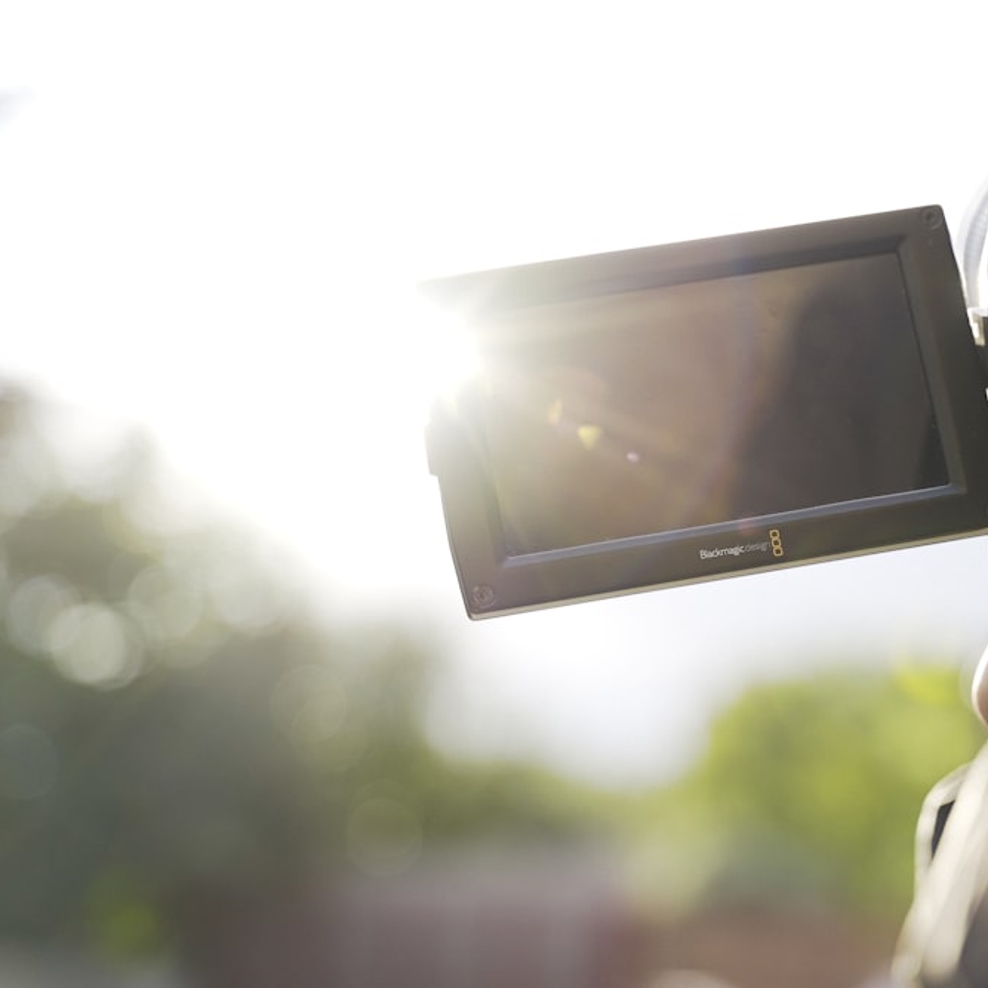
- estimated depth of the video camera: 21.9 inches
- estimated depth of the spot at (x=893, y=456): 22.0 inches
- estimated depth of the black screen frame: 21.8 inches
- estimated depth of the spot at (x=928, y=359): 21.8 inches
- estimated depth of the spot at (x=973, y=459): 22.0 inches
